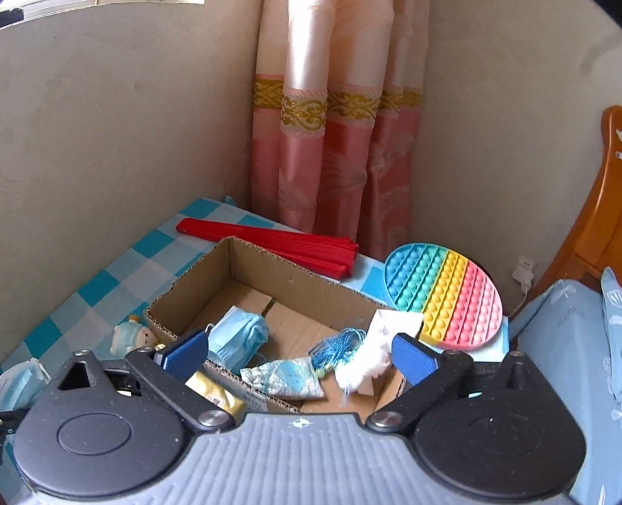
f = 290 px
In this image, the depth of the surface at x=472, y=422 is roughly 48 millimetres.
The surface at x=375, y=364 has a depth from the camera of 235 millimetres.
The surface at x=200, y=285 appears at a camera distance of 298 millimetres.
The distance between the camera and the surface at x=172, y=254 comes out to 393 millimetres.
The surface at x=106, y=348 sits 261 millimetres from the camera.
